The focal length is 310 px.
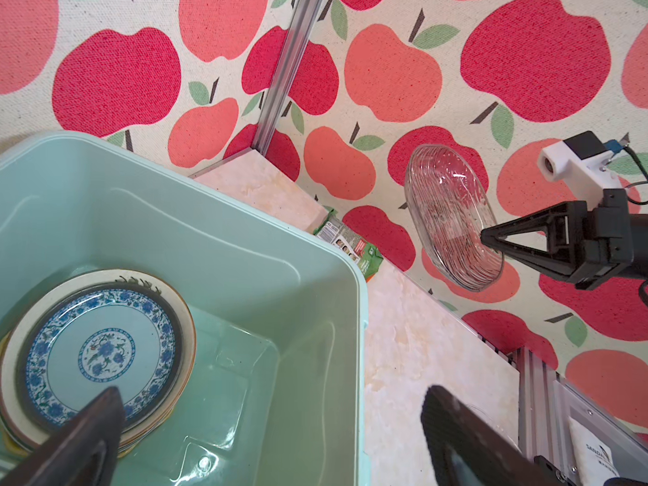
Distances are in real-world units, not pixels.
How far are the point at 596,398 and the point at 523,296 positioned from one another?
244mm

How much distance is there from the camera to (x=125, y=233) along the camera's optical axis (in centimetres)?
34.2

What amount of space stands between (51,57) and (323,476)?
0.447m

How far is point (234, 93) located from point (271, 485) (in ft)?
1.900

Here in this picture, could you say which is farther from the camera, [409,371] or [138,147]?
[409,371]

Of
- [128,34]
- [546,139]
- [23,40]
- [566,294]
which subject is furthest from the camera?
[566,294]

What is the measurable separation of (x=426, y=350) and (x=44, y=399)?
1.832ft

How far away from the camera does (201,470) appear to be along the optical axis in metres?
0.329

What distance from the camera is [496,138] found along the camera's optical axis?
57.0 cm

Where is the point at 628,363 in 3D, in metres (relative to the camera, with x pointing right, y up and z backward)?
(0.539, -0.200, -0.669)

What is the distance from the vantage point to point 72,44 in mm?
276

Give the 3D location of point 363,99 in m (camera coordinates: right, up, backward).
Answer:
(0.074, 0.273, -0.627)

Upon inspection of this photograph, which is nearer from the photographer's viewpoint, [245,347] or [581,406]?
[245,347]

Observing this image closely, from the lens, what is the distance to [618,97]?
0.490 m

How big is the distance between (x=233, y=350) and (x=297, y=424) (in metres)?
0.142

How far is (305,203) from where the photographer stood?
0.688m

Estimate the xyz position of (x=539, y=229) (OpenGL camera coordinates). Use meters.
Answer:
(0.228, 0.016, -0.376)

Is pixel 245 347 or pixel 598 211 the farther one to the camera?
pixel 245 347

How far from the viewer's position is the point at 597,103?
1.645ft

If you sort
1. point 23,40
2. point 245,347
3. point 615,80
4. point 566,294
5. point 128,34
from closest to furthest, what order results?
point 23,40 < point 128,34 < point 245,347 < point 615,80 < point 566,294

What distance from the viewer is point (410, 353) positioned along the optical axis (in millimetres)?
575

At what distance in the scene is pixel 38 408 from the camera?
24.2cm

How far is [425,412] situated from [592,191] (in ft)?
1.157
